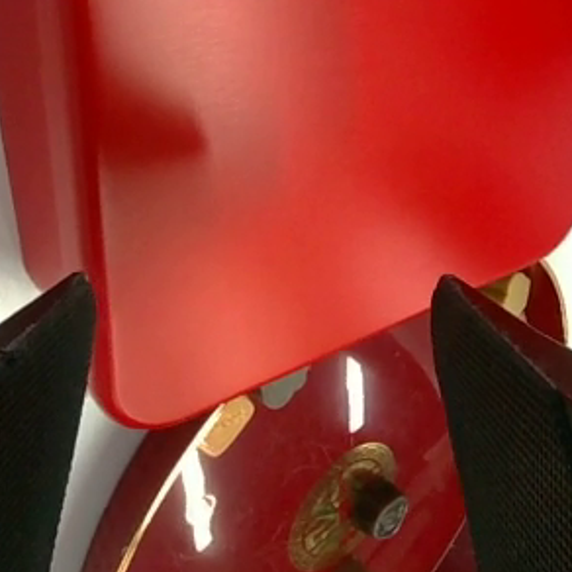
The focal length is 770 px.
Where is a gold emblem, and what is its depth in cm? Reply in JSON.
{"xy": [322, 537], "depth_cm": 36.5}
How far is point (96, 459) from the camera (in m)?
0.26
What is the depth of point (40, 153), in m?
0.16
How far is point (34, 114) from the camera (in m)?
0.16
